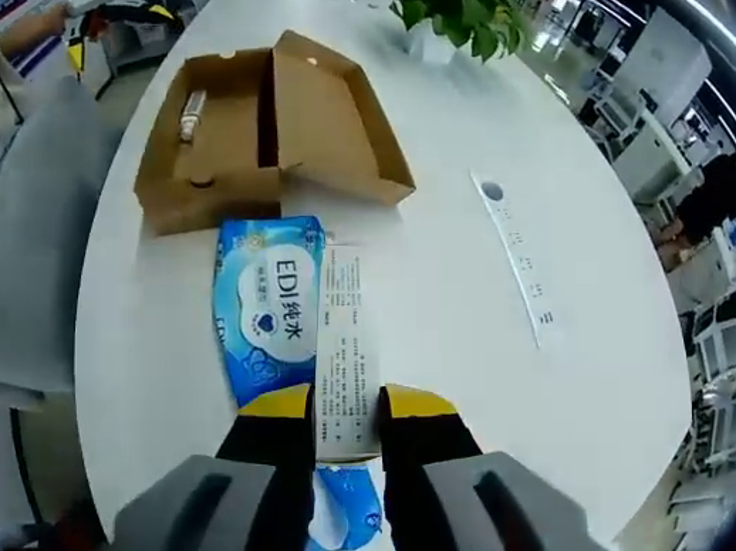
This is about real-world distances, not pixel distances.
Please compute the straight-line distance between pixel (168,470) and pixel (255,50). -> 0.572 m
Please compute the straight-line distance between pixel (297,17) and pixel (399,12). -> 0.332 m
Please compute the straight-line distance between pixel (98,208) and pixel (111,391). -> 0.253 m
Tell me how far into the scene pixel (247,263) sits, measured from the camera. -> 0.266 m
